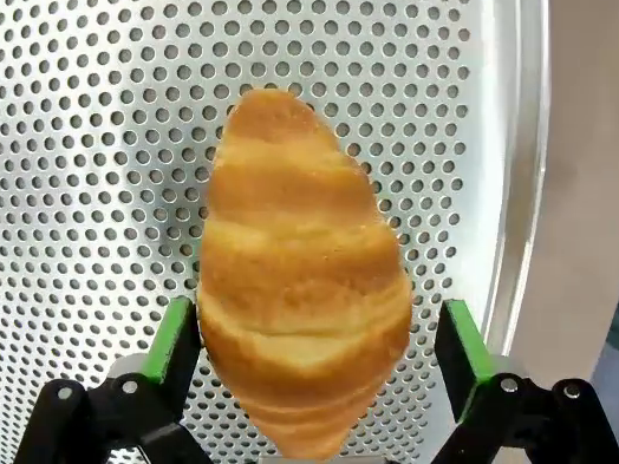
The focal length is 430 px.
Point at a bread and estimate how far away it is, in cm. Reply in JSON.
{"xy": [304, 293], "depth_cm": 10.6}
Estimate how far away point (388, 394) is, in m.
0.181
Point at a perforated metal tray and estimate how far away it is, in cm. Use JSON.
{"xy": [106, 30], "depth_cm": 12.6}
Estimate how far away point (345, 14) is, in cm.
13.6
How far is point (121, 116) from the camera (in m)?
0.136
